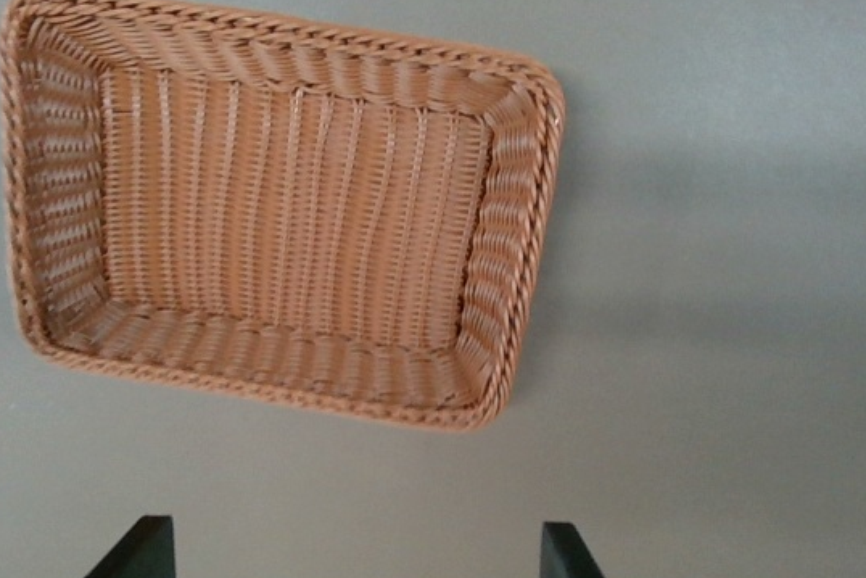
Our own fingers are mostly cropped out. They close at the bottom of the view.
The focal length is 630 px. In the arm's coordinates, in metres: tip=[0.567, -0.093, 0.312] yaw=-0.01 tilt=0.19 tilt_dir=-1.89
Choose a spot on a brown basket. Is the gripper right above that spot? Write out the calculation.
Brown basket: at (37, 168)
Going straight down, the gripper lands at: (406, 293)
Error right in the picture ≈ -0.239 m
Error up in the picture ≈ 0.097 m
Picture right, in the arm's axes = (cos(yaw), sin(yaw)) = (cos(-0.01), sin(-0.01)) = (1.000, -0.010)
Picture up, in the arm's axes = (-sin(yaw), cos(yaw)) = (0.010, 1.000)
Move = error right · picture right + error up · picture up = -0.239 · (1.000, -0.010) + 0.097 · (0.010, 1.000) = (-0.238, 0.099) m
Goal = tip + move = (0.567, -0.093) + (-0.238, 0.099) = (0.329, 0.006) m
Distance to move = √((-0.238)² + 0.099²) = 0.258 m
Lined up (within 0.02 m)? 0.258 ≥ 0.02, so no
